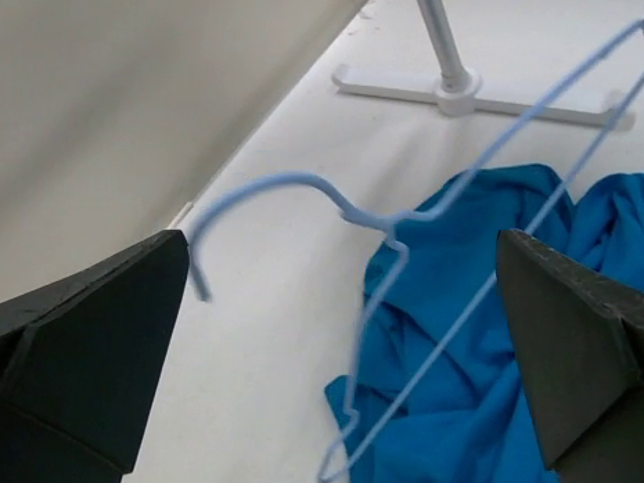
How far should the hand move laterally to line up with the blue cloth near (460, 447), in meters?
Should be 0.074 m to the right.
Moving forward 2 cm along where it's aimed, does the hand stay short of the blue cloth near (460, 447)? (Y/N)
N
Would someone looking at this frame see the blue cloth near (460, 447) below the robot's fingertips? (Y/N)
Y.
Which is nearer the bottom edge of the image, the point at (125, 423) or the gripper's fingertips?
The point at (125, 423) is nearer the bottom of the image than the gripper's fingertips.
